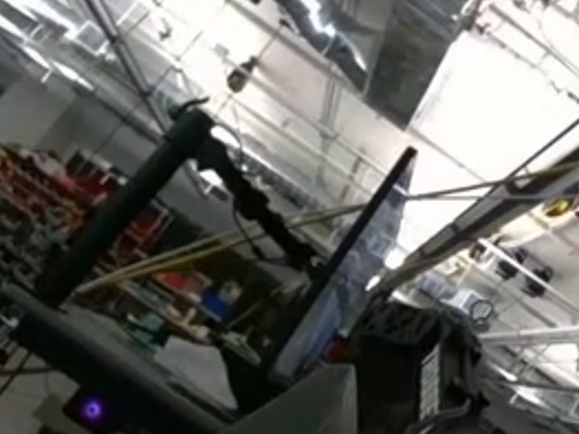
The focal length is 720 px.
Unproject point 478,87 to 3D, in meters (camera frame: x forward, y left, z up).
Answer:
(4.105, -1.102, 0.764)

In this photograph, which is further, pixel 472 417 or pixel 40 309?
pixel 40 309

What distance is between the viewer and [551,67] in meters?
3.56

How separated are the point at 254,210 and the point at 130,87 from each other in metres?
4.63

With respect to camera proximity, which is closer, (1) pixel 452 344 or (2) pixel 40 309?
(1) pixel 452 344

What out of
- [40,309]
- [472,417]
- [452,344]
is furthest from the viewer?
[40,309]

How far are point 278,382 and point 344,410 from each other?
1332 millimetres

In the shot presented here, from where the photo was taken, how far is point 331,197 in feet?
19.80

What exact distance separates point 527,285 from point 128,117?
324.8 centimetres

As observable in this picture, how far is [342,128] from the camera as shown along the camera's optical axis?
5.60 metres

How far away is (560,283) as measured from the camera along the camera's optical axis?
5268 mm

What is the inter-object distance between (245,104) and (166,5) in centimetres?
89.6

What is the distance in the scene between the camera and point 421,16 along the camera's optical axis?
3555mm

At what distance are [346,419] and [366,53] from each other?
451.3cm

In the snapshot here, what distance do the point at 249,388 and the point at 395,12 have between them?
2.76 meters

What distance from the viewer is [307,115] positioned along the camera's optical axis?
5751mm

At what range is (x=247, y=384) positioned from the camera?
1379 millimetres

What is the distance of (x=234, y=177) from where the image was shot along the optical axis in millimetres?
1346

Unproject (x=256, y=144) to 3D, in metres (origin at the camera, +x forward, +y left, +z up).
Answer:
(6.059, 0.240, 0.585)

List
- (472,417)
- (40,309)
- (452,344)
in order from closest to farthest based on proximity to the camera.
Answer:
(472,417) → (452,344) → (40,309)

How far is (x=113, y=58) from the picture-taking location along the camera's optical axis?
588.0cm

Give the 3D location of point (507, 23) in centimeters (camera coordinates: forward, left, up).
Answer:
(359.4, -111.4, 100.1)
